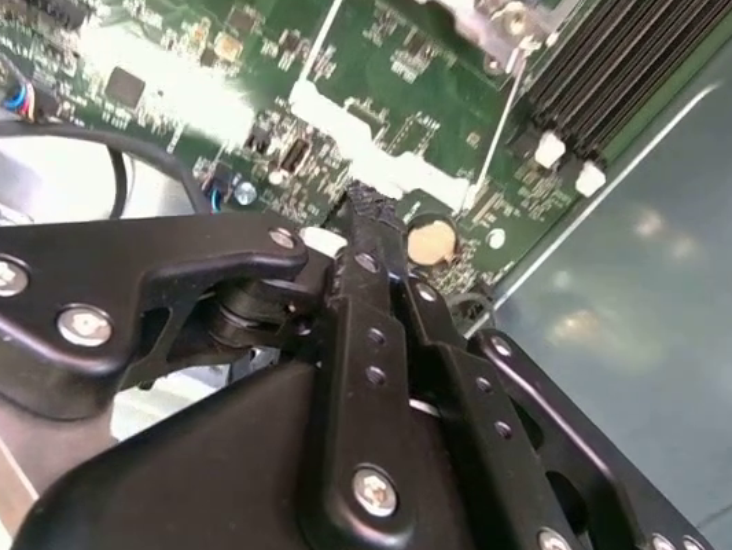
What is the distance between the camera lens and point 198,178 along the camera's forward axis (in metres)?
0.198

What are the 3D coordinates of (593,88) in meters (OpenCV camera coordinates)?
(0.077, -0.063, 0.187)

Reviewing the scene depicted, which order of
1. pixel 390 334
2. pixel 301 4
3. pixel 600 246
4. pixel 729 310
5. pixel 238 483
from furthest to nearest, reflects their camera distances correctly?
pixel 600 246 → pixel 301 4 → pixel 729 310 → pixel 390 334 → pixel 238 483

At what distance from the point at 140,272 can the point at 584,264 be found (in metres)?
0.174

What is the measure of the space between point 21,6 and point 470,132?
0.150 metres

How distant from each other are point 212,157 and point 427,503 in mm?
155

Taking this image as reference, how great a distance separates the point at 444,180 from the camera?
0.670 ft

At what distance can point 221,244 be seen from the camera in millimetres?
101

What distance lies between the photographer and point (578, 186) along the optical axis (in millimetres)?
194

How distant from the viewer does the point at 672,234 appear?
7.11 inches

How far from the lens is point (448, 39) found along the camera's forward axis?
17.9 centimetres

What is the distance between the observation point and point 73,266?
76mm

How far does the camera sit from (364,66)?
18.2 centimetres

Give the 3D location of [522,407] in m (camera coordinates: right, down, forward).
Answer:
(0.032, 0.027, 0.111)

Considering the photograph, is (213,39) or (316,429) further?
(213,39)

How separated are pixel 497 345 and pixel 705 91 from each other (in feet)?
0.446

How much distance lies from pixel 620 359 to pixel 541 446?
0.271ft

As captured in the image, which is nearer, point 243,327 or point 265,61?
point 243,327

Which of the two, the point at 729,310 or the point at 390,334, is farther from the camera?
the point at 729,310

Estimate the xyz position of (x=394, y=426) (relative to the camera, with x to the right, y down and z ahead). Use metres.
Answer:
(0.004, 0.021, 0.076)

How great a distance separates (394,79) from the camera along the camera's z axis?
18.5 centimetres

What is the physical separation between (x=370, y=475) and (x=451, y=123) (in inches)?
6.00

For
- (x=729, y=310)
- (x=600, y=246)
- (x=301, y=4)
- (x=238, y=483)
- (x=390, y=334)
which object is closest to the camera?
(x=238, y=483)
